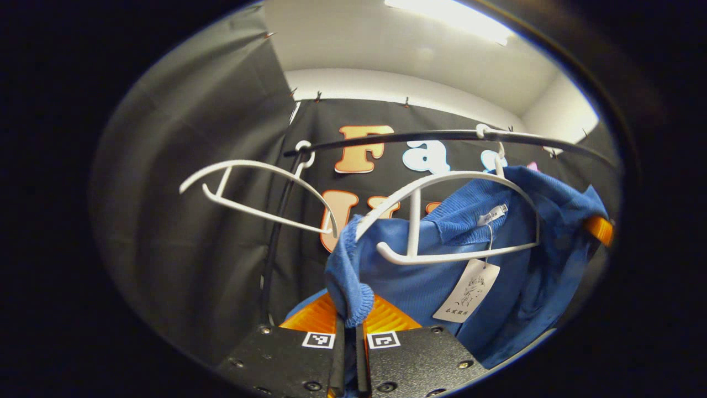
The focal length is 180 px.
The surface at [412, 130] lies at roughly 82.1 centimetres from the camera.
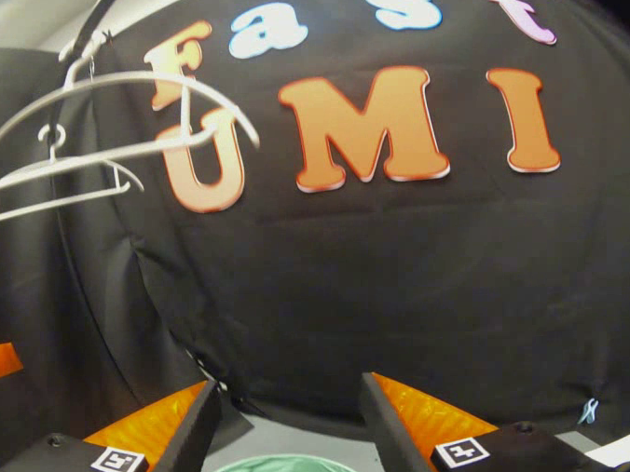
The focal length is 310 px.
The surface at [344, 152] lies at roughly 70.9 centimetres from the camera.
